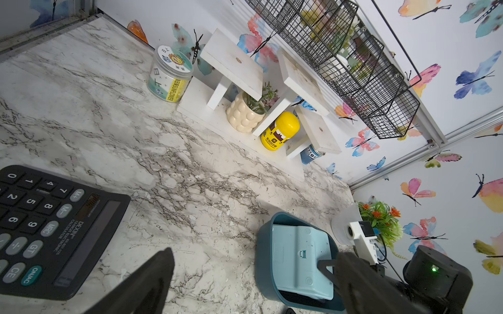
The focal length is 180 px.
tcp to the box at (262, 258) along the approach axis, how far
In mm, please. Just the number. 171
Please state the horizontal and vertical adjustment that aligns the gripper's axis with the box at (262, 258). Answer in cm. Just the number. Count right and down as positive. [+1.8, +23.8]
